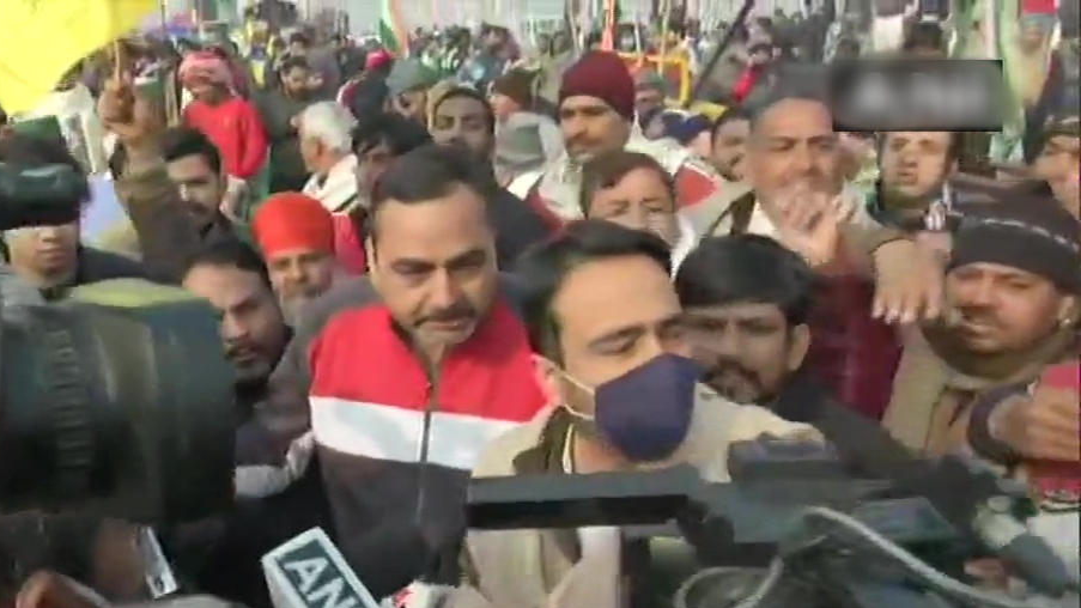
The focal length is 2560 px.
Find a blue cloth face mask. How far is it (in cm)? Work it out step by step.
Position in the image: (648, 407)
Opposite edges: (603, 436), (702, 371)
Size in pixels = √((702 − 603)² + (436 − 371)²) = 118 px
Physical size ≈ 14.1 cm
Depth = focal length × physical size / size in pixels = 2560 × 14.1 / 118 = 305.9 cm
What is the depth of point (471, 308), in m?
4.28
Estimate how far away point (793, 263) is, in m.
4.30
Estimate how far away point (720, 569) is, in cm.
260.1
